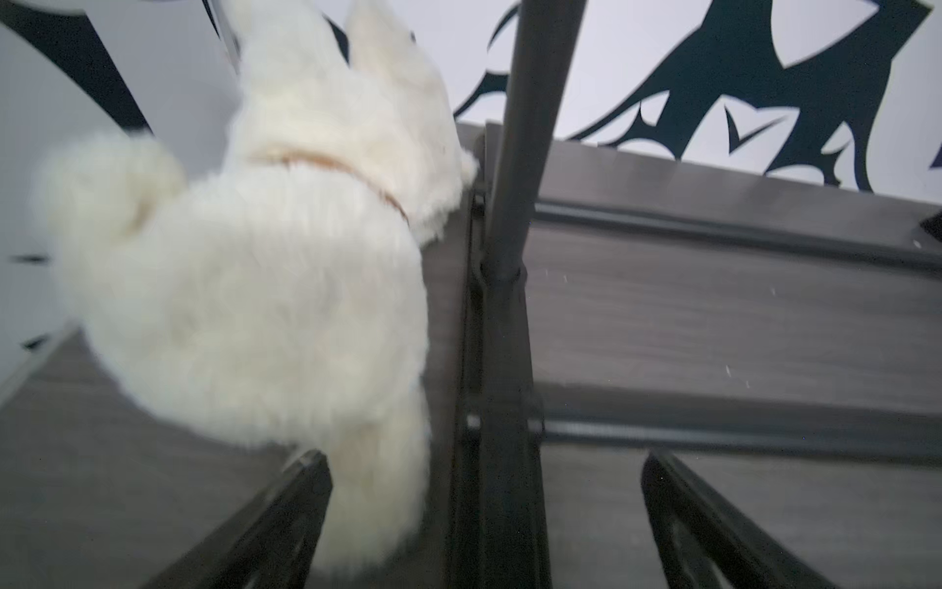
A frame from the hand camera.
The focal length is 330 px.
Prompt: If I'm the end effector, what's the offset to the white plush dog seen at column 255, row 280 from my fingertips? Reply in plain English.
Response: Relative to the gripper's fingertips, the white plush dog seen at column 255, row 280 is positioned 2.7 in left, 1.7 in up and 1.1 in forward.

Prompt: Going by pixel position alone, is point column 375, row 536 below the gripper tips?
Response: Yes.

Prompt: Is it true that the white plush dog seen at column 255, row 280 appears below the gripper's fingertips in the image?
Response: No.

